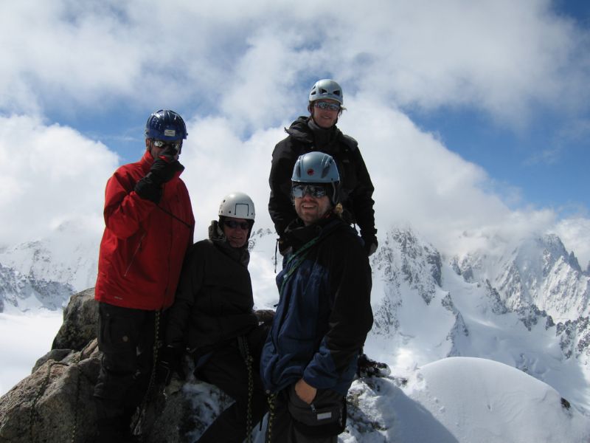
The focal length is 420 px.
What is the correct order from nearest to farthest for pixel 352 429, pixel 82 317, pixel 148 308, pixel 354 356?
pixel 354 356, pixel 148 308, pixel 352 429, pixel 82 317

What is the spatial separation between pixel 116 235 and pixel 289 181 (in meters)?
2.50

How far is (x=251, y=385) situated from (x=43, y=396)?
307 cm

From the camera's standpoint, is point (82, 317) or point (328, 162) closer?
point (328, 162)

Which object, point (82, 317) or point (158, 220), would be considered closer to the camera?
point (158, 220)

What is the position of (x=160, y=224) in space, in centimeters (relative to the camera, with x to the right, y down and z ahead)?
(-183, 4, 569)

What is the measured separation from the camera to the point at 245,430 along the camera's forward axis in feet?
17.0

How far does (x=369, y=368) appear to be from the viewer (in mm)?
7805

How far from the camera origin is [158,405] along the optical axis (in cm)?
633

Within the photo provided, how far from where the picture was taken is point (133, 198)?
17.0ft

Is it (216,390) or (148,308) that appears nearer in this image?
(148,308)

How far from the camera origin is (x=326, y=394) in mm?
4168

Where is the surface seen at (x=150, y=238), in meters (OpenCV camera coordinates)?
(-1.91, 0.22, 5.57)

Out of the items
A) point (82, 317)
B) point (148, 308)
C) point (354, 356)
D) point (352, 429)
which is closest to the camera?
point (354, 356)

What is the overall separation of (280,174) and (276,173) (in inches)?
2.9

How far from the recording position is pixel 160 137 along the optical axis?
5.76 metres

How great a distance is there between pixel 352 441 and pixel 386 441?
637 millimetres

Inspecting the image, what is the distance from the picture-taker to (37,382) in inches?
240

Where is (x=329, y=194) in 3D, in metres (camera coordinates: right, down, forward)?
(0.37, -0.29, 4.52)

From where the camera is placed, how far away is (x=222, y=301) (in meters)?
5.82

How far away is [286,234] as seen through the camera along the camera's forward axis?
4.50m

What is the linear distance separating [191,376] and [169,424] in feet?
2.51

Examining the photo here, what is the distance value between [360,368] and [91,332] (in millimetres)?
5410
